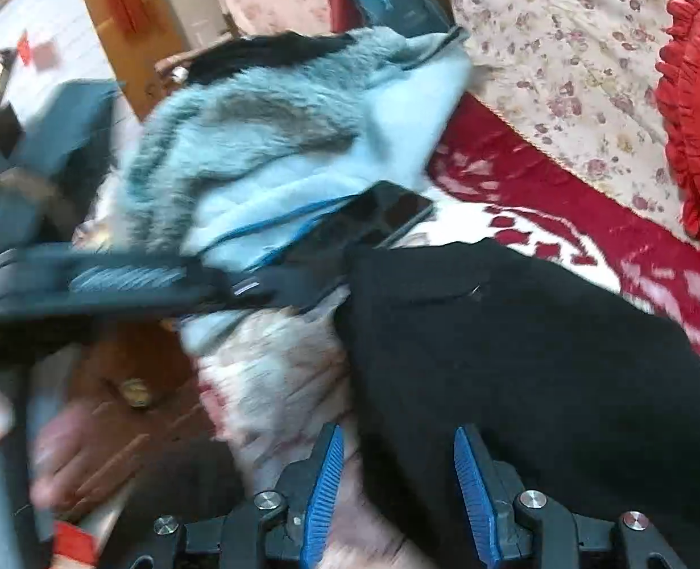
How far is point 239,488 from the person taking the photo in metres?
0.18

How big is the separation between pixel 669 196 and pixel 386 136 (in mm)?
342

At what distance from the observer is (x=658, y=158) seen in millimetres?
280

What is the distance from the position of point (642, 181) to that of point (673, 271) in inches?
9.13

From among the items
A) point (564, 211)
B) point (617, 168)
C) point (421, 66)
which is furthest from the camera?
point (421, 66)

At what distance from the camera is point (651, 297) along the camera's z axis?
152 millimetres

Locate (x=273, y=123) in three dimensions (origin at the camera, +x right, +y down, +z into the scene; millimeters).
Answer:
(-82, -169, 332)

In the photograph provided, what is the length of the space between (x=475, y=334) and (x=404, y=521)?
0.09 m

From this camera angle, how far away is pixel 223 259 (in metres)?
0.31

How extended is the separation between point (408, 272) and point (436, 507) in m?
0.12

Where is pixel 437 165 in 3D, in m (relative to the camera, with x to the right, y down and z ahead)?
(0.093, -0.137, 0.371)

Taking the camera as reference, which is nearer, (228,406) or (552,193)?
(228,406)

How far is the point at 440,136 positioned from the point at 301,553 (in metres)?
0.39

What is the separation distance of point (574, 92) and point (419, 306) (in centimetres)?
45.3

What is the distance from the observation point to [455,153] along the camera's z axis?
371mm

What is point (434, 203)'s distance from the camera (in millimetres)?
310

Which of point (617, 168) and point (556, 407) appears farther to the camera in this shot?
point (617, 168)

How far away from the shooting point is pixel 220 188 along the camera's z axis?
32.5 cm

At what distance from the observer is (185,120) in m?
0.34

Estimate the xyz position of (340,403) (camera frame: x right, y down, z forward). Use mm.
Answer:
(-6, 65, 187)

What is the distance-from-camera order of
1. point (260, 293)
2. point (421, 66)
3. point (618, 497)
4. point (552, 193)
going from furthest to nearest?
point (421, 66), point (552, 193), point (260, 293), point (618, 497)

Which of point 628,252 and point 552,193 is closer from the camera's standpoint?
point 628,252

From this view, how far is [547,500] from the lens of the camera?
0.06 metres
